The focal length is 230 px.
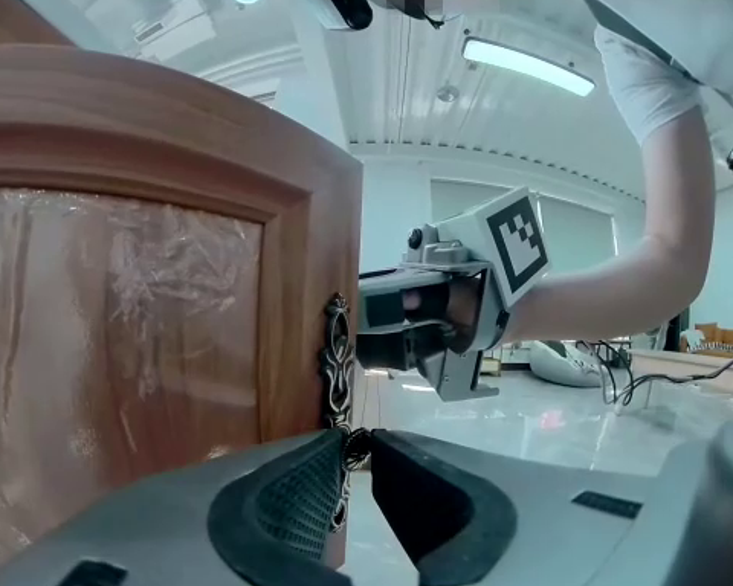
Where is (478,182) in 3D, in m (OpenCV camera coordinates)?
(1.674, -1.684, 3.178)

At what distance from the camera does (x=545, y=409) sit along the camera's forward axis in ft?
4.604

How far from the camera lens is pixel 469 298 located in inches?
6.19

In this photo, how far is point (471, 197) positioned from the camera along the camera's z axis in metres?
3.220

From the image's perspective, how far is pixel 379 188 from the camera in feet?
10.208

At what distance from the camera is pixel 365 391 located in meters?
1.543

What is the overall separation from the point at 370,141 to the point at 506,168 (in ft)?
6.603

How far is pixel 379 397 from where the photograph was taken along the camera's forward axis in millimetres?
1446

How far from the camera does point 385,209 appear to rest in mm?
3082

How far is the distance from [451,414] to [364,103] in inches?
128.67

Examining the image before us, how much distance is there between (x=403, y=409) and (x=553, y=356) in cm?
197.9

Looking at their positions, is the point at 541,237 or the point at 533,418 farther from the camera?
the point at 533,418

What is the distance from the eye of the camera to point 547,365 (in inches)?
84.36

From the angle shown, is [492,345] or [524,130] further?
[524,130]

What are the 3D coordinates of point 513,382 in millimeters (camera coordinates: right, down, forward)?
(1637, 950, 2198)

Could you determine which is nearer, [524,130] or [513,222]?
[513,222]

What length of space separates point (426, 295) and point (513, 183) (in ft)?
13.569
